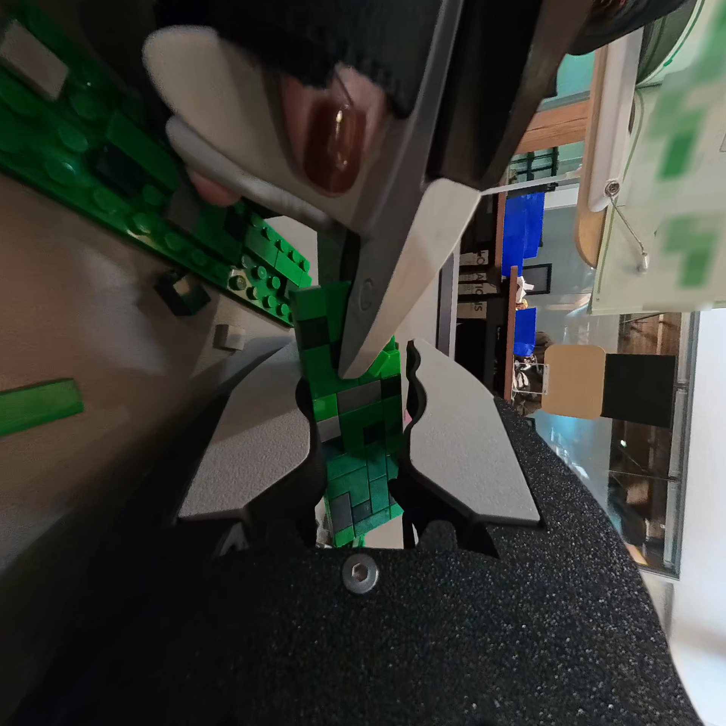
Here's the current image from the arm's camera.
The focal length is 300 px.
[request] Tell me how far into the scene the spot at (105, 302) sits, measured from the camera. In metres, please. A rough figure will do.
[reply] 0.07 metres.
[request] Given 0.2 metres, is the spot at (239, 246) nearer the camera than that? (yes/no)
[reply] Yes.
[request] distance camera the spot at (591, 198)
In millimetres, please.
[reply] 285 millimetres.
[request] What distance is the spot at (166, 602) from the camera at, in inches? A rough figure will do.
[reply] 2 inches.
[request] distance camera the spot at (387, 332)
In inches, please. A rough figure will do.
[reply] 3 inches.
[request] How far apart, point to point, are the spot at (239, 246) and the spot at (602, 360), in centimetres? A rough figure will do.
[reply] 168 centimetres.
